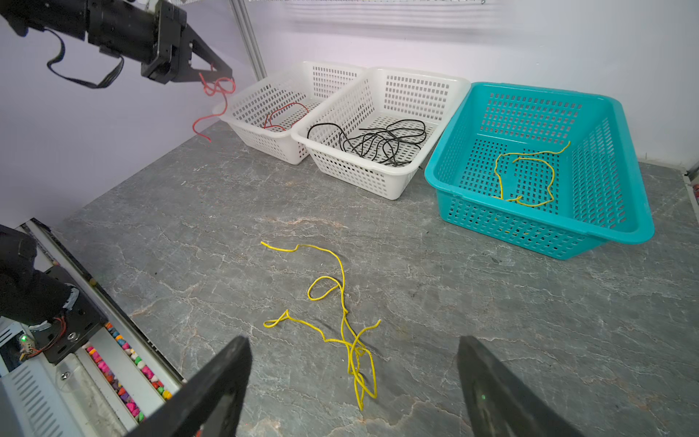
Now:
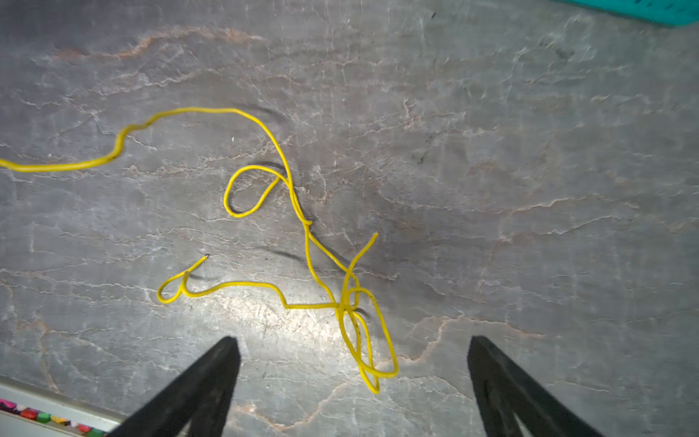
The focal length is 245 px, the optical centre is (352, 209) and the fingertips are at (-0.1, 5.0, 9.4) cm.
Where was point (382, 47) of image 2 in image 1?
[401, 240]
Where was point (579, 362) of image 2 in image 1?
out of view
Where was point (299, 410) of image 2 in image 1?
out of view
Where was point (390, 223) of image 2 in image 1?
[390, 325]
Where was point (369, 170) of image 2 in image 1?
[384, 294]
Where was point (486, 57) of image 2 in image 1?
[452, 254]
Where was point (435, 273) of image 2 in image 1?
[414, 364]
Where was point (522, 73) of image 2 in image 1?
[473, 265]
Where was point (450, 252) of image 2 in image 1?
[424, 353]
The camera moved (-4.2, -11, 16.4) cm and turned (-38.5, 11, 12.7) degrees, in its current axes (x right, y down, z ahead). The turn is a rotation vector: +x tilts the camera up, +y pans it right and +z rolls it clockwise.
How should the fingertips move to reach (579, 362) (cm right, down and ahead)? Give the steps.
Same point in image 1: out of view, so can't triangulate
Depth ≈ 18.9 cm
Right of the camera ≈ 17.5 cm
Down from the camera ≈ 11.0 cm
From the fingertips = (right, down, depth) − fingertips = (17.5, 11.0, 18.9) − (-0.1, 5.0, 9.4) = (17.6, 6.0, 9.5) cm
If I closed now, would that point be between the fingertips? no
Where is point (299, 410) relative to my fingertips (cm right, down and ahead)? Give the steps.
Same point in image 1: out of view, so can't triangulate
Depth ≈ 18.8 cm
Right of the camera ≈ -4.1 cm
Down from the camera ≈ 14.5 cm
From the fingertips = (right, down, depth) − fingertips = (-4.1, 14.5, 18.8) − (-0.1, 5.0, 9.4) = (-4.0, 9.5, 9.4) cm
If I closed now, would that point be between the fingertips? no
